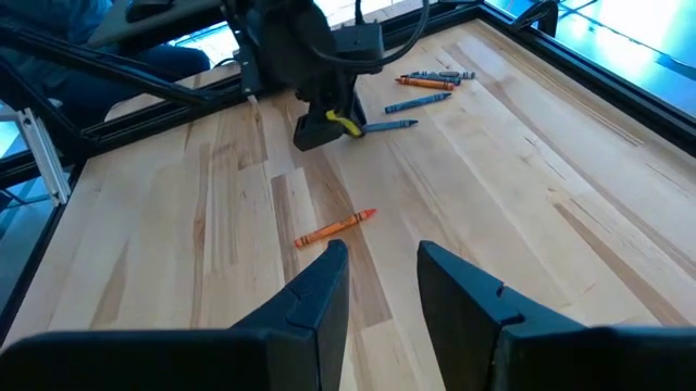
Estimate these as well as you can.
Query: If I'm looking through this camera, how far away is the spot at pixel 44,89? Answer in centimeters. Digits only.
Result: 58.5
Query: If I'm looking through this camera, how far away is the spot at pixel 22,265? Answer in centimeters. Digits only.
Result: 44.9
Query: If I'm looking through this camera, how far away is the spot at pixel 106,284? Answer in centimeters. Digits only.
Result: 39.9
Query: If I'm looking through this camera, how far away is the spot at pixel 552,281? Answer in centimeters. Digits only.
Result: 28.5
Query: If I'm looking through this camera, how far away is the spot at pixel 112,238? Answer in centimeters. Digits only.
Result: 44.9
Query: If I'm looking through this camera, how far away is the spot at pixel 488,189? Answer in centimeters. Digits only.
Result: 36.2
